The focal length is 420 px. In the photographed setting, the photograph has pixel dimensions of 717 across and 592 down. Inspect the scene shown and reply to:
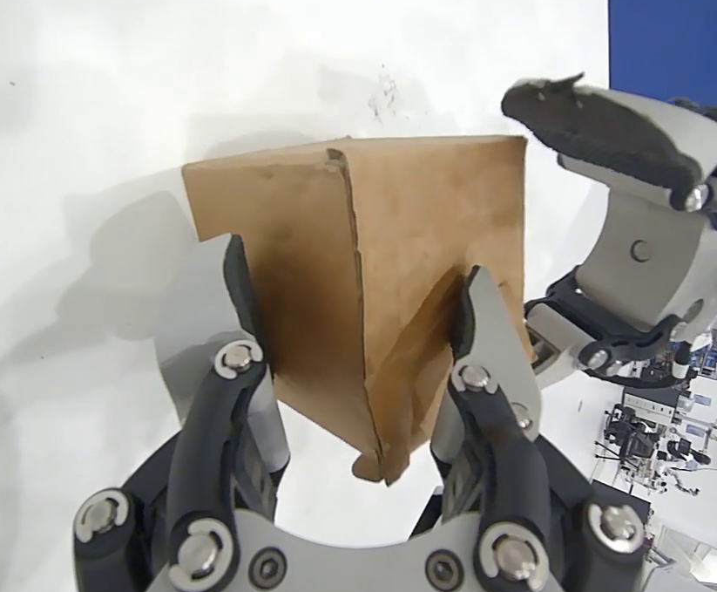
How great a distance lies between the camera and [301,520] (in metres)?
0.224

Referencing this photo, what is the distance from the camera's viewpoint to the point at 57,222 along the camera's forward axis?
0.365 feet

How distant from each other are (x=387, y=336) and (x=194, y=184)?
82 mm

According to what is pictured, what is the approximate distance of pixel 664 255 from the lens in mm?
147

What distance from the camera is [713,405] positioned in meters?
5.608

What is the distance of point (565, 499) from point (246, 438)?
0.058 meters

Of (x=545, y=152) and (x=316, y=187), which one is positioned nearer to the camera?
(x=316, y=187)

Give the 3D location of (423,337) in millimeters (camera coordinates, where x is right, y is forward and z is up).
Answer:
(17, 109, -11)

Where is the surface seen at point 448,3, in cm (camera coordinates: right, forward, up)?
(5.0, 22.0, 16.1)

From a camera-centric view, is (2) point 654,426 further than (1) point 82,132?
Yes

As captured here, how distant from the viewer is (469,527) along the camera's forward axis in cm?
6.2

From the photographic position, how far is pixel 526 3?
0.287 metres

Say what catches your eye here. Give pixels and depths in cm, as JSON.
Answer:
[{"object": "carton", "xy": [384, 226], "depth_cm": 9.3}]

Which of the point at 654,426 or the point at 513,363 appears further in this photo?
the point at 654,426

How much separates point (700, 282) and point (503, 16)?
8.65 inches

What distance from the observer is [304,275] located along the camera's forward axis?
0.102m

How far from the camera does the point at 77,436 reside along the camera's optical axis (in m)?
0.128

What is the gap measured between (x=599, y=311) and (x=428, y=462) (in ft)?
0.700
